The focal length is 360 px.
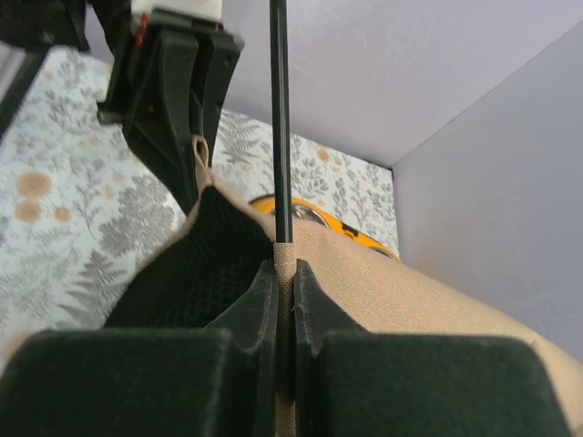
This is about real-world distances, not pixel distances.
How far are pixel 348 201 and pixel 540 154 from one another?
0.338 metres

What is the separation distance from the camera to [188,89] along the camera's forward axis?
0.758 ft

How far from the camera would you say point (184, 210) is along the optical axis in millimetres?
262

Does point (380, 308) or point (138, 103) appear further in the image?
point (138, 103)

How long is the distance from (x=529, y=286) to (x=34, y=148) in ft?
2.418

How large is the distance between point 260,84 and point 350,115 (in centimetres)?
19.1

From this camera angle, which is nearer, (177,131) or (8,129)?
(177,131)

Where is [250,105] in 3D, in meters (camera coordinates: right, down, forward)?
(-0.082, -0.235, 0.714)

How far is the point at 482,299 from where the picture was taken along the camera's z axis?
0.577m

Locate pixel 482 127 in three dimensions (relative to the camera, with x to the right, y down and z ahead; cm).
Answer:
(35.1, -17.6, 65.4)

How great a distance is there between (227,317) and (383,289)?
10.3 centimetres

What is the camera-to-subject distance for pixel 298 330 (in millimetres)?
79

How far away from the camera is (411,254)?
2.437 feet

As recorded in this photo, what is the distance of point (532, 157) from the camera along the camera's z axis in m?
0.556

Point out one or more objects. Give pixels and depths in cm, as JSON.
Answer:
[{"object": "thin black pole", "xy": [280, 118], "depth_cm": 12.4}]

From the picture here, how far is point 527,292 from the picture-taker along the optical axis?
515 millimetres

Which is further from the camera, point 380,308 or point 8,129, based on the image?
point 8,129

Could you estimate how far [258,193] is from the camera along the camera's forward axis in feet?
2.128
